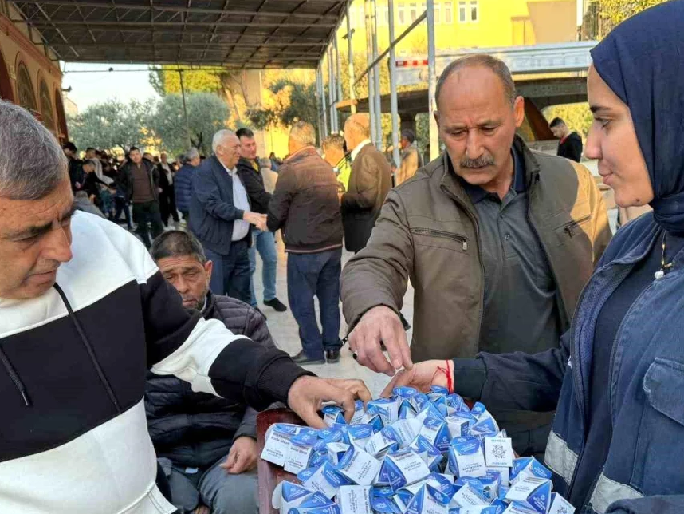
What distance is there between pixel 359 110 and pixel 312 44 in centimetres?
408

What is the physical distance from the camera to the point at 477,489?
3.72 ft

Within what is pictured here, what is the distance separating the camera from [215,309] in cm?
272

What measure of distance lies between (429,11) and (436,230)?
6.13 metres

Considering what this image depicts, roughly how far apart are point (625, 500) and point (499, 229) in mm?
1202

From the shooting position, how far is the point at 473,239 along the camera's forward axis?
1984mm

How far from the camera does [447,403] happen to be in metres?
1.47

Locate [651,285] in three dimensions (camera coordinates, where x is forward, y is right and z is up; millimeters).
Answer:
(1075, 539, -49)

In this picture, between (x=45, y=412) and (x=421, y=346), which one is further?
(x=421, y=346)

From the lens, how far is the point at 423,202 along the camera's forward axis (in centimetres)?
205

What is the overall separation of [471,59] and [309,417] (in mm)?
1239

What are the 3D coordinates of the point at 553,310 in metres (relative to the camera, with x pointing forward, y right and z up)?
(2.02, 0.69, -0.17)

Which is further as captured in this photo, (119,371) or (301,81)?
(301,81)

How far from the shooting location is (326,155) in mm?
6954

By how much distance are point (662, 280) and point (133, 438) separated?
1143 millimetres

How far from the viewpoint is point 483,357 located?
162cm

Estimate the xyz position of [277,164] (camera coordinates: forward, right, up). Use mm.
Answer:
(19729, -1946, 2779)

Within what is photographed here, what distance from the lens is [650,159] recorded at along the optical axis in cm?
101

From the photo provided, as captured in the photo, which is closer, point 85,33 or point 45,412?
point 45,412

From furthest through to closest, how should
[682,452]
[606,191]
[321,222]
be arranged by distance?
[606,191] → [321,222] → [682,452]

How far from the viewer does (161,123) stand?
36157 mm

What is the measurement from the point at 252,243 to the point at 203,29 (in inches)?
535

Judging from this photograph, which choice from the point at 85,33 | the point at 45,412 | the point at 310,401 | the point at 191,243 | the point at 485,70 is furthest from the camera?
the point at 85,33
